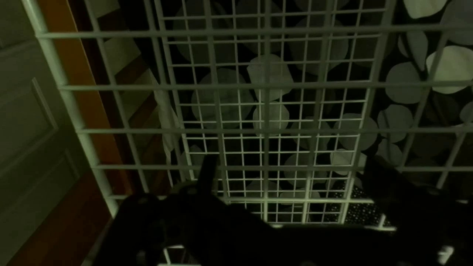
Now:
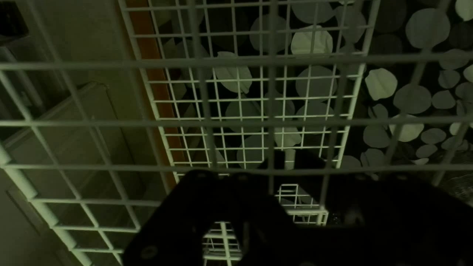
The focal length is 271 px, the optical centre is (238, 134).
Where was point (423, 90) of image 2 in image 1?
out of view
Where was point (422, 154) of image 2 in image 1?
[469, 112]
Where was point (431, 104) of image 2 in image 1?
out of view
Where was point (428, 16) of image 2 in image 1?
out of view
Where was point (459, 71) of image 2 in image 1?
out of view
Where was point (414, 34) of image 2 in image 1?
out of view
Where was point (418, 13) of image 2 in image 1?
out of view
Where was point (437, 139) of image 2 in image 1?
out of view
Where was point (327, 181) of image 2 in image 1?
on the gripper
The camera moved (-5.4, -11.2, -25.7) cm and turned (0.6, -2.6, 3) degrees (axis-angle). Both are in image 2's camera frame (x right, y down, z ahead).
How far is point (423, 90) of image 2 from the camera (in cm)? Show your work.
Same point in image 1: out of view, so can't triangulate
Depth by eye ≈ 64.6 cm
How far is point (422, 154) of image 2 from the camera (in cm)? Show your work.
Same point in image 1: (469, 112)
Lens distortion: small
Without the rotation = (469, 112) rotated by (-0.6, 2.6, -3) degrees = (489, 101)
Shift in x = 489 - 422 = 67 px
Pixels from centre = 489 - 238 = 251 px
Depth = (focal length × move right - pixels from centre × move ahead) / shift = (271 × (-5.4) - 251 × (-25.7)) / 67 = (-1463.4 - (-6450.7)) / 67 = 4987.3 / 67 = 74.4 cm
